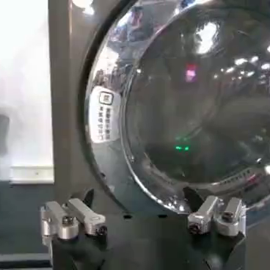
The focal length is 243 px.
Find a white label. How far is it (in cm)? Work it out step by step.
Location: (103, 114)
Edge pixels: (102, 142), (105, 88)
Span in the image = sqrt((105 - 102)**2 + (142 - 88)**2) = 54 px
Real span ~ 9.4 cm
Depth = focal length * real span / span in the image = 243 * 9.4 / 54 = 42.3 cm
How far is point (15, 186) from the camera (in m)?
1.20
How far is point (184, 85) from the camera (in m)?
0.50
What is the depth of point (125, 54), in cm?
39.4
